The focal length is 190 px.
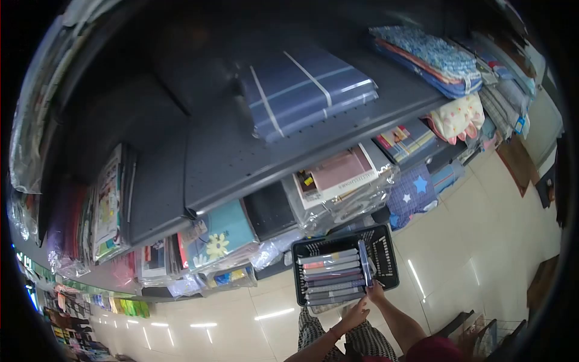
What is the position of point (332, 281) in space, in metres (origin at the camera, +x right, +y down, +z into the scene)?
(0.185, 0.431, 0.664)

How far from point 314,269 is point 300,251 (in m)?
0.209

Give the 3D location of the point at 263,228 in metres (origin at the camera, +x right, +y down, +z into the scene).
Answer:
(-0.083, 0.176, 0.628)

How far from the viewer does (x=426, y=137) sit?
56.0cm

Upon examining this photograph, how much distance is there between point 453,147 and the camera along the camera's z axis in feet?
2.607

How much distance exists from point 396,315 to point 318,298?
0.352 meters

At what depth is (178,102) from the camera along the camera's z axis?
456 millimetres

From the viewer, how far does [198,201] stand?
334 millimetres

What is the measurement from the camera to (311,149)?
1.070ft

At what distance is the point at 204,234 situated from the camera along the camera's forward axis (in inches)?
22.04

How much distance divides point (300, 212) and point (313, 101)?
293 mm

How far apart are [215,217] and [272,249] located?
38.2 cm

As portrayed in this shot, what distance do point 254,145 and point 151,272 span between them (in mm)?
737

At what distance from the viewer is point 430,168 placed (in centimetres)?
79.4

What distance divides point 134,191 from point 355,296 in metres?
0.898

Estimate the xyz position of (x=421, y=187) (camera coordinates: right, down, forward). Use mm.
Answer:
(631, 43, 701)

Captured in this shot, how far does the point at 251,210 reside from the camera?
2.265 feet

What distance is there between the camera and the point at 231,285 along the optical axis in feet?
3.783
